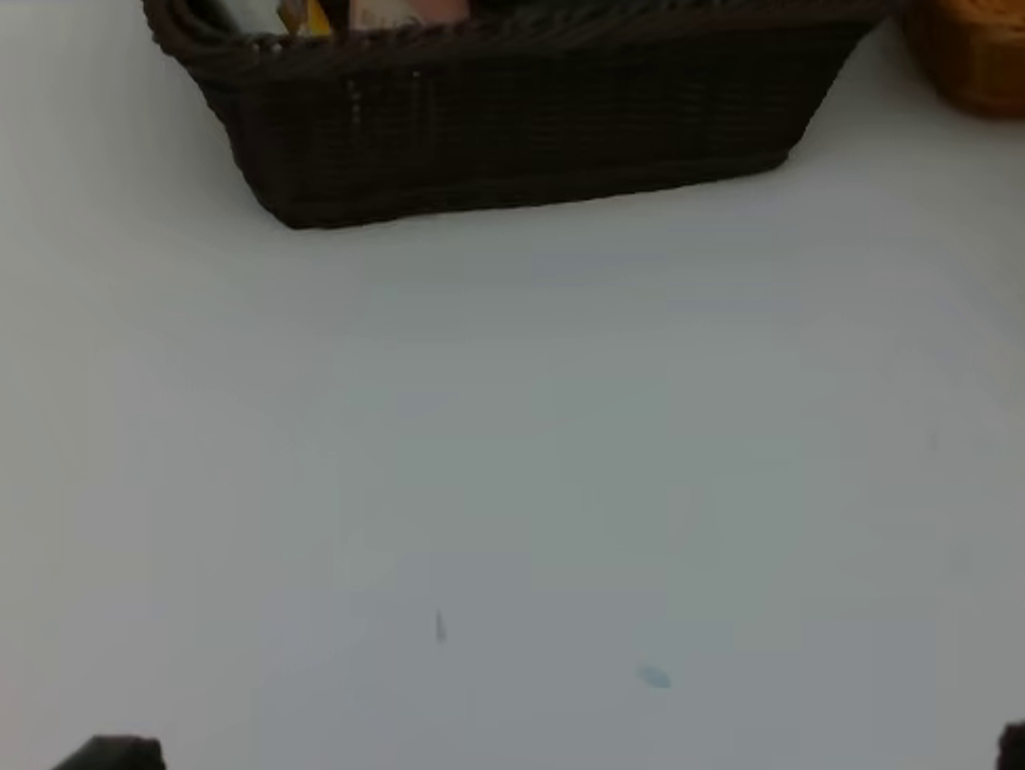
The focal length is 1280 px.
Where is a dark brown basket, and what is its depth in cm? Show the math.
Position in the image: (608, 98)
Opposite edges: (199, 86), (829, 86)
Apparent span = 829 - 199 = 630 px
True span ≈ 19.9 cm
Distance = focal length * true span / apparent span = 1280 * 19.9 / 630 = 40.4 cm
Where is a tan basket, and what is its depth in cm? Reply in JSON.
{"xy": [1011, 39], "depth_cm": 44.2}
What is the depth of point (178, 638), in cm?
32.8
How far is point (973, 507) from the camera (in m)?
0.372
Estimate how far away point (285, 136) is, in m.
0.381
